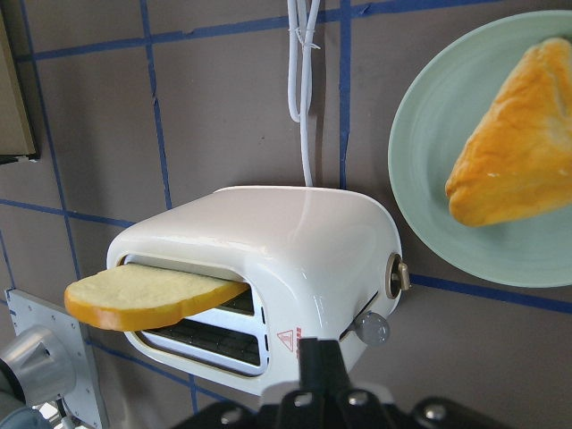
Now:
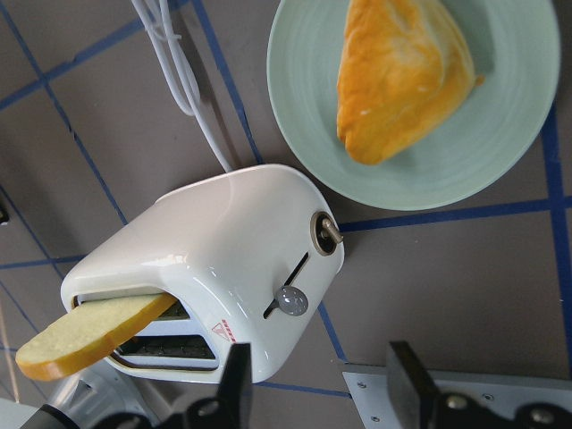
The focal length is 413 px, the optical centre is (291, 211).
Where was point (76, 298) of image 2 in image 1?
[126, 256]
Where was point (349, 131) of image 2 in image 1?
[463, 187]
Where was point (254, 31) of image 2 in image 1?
[393, 66]
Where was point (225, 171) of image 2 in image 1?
[305, 184]
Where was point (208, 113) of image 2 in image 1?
[311, 125]
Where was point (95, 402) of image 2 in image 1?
[48, 371]
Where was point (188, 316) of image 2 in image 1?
[251, 313]
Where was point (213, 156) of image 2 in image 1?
[298, 167]
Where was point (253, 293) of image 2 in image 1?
[336, 312]
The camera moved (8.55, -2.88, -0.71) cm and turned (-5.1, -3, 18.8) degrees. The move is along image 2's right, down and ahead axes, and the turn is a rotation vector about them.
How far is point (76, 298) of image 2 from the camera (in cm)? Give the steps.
Match in image 1: (126, 256)
Lens distortion: small
Corrected for the turn = (126, 256) rotated by (5.1, 3, -18.8) degrees = (168, 265)
Disparity in x = 168 − 76 = 92 px
Pixels from centre = 168 − 291 = -123 px
Depth = (focal length × move right − pixels from centre × move ahead) / disparity = (413 × 8.55 − (-123) × (-0.71)) / 92 = (3531.15 − 87.33) / 92 = 3443.82 / 92 = 37.4 cm
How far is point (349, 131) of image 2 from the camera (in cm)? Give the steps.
Match in image 1: (463, 187)
Lens distortion: small
Corrected for the turn = (463, 187) rotated by (5.1, 3, -18.8) degrees = (468, 89)
Disparity in x = 468 − 349 = 119 px
Pixels from centre = 468 − 291 = 177 px
Depth = (focal length × move right − pixels from centre × move ahead) / disparity = (413 × 8.55 − 177 × (-0.71)) / 119 = (3531.15 − (-125.67)) / 119 = 3656.82 / 119 = 30.7 cm
